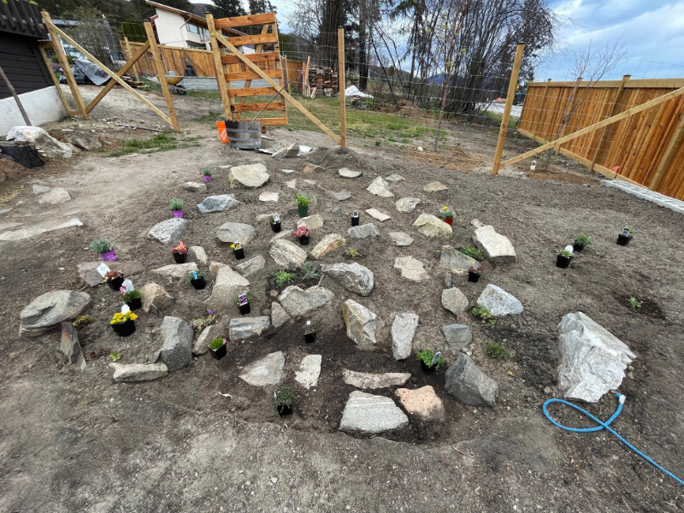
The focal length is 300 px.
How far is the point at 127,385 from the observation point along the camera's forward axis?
7.37 feet

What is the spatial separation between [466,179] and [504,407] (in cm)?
446

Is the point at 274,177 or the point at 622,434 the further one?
the point at 274,177

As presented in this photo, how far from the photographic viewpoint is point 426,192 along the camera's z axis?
4.90 m

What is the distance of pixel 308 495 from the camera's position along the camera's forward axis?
1.69 metres

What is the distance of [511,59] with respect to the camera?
46.3ft

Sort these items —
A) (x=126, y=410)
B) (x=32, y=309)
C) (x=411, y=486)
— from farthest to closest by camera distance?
(x=32, y=309), (x=126, y=410), (x=411, y=486)

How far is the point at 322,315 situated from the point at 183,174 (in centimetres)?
405

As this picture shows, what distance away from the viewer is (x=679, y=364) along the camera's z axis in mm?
2268

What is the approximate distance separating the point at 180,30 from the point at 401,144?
25.5 meters

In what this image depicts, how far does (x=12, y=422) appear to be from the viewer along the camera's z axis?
6.36 feet

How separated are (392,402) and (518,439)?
821 millimetres

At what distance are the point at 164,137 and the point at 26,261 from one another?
5440mm

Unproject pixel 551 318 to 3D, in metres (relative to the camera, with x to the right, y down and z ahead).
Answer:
(1.89, 0.56, 2.72)

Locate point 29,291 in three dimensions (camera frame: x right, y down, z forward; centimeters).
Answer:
(-297, 34, 287)

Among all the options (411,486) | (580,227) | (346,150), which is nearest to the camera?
(411,486)

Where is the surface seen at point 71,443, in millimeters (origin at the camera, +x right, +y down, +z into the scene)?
(-1676, 1157, 1868)

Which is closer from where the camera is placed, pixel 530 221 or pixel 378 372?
pixel 378 372

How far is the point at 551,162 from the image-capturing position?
8094 mm

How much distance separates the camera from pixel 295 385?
2.29 meters

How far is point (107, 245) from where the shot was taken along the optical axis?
3.22m

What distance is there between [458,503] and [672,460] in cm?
131

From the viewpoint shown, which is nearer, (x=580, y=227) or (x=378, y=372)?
(x=378, y=372)
